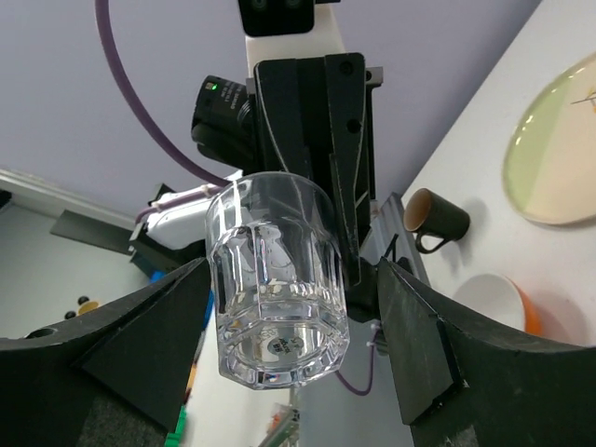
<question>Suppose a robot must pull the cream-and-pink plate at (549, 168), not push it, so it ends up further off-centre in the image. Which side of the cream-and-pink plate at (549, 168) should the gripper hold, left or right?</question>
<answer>right</answer>
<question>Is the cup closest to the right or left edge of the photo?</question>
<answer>right</answer>
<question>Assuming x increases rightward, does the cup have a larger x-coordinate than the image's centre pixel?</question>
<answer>yes</answer>
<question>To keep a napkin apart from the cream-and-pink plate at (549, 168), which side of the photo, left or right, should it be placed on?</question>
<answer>left</answer>
